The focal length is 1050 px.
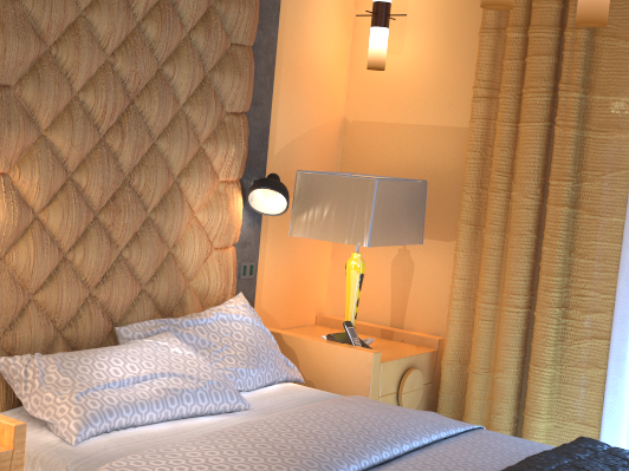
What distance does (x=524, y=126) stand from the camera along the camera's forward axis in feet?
15.1

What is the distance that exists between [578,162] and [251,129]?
1413 millimetres

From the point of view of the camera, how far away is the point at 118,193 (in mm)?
3962

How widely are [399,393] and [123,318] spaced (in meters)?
1.34

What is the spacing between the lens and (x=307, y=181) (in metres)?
4.68

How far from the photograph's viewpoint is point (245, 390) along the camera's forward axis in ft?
13.5

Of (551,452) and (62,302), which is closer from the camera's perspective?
(551,452)

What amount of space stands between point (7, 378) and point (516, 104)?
2483 millimetres

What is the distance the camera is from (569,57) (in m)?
4.53

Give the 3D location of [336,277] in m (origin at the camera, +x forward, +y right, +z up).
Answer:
(5.42, 0.11, -0.22)

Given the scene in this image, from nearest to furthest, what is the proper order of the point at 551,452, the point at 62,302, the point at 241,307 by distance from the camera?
the point at 551,452
the point at 62,302
the point at 241,307

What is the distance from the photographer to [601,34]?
14.7 feet

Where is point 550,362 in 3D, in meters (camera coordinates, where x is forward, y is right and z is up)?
(4.59, 1.01, -0.55)

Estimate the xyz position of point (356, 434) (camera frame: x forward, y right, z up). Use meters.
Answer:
(3.45, 0.14, -0.65)

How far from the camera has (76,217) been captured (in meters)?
3.75

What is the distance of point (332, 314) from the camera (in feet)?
17.8

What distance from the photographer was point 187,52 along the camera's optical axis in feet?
13.7

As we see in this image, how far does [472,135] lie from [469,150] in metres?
0.07

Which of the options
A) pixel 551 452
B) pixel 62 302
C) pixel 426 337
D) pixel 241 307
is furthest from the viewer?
pixel 426 337

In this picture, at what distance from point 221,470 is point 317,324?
2.37m

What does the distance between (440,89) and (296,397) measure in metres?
1.73

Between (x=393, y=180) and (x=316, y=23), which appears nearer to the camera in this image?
(x=393, y=180)
